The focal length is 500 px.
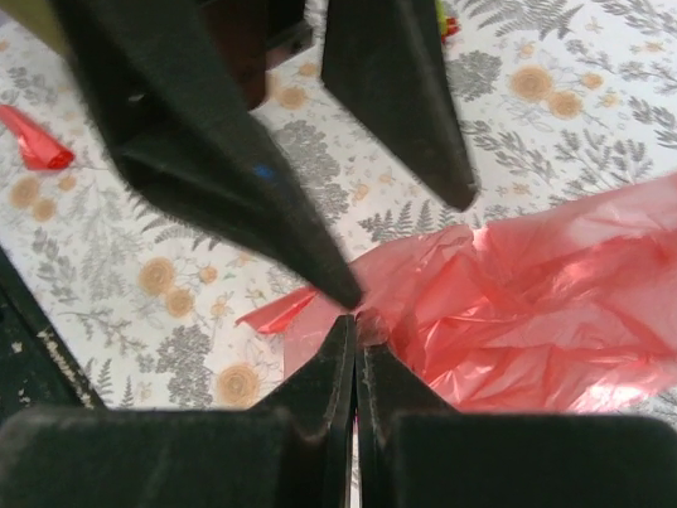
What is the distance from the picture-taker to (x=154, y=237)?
529 millimetres

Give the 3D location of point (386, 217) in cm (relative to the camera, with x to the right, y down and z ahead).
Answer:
(4.7, -3.5, 47.9)

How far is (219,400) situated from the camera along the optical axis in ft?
1.502

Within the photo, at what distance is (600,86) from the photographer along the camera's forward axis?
474 mm

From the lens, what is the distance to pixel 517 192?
0.458 m

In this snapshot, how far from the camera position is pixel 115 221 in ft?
1.794

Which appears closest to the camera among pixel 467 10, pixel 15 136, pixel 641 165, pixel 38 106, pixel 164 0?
pixel 164 0

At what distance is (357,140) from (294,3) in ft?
1.136

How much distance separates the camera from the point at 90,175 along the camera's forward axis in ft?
1.887

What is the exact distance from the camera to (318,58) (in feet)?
1.831

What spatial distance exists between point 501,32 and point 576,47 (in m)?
0.079

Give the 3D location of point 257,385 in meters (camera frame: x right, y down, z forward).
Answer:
(-0.073, 0.120, 0.454)

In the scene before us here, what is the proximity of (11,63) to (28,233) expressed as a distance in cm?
25.8

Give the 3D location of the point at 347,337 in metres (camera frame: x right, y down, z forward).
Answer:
(0.002, 0.021, 0.123)

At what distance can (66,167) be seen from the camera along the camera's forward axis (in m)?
0.586

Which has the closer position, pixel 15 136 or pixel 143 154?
pixel 143 154

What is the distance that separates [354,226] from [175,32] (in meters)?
0.384

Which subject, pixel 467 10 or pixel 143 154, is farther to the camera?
pixel 467 10

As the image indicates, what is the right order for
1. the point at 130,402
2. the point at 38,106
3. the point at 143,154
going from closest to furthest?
the point at 143,154, the point at 130,402, the point at 38,106

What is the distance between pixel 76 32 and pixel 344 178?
15.79 inches

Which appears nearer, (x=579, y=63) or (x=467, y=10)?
(x=579, y=63)

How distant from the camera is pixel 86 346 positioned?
0.505 metres

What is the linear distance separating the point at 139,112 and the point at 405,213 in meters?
0.360
